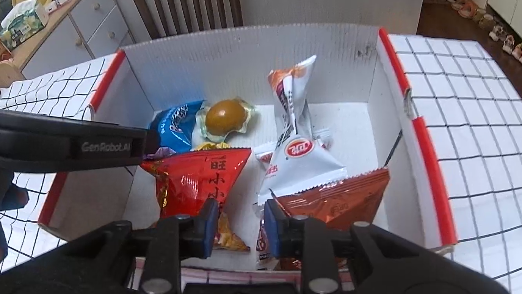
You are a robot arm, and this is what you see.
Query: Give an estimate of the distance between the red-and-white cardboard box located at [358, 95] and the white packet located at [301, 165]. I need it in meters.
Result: 0.154
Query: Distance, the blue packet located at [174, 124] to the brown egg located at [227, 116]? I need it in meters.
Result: 0.057
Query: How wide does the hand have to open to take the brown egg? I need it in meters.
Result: 0.046
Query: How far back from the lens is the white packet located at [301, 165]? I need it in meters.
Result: 0.199
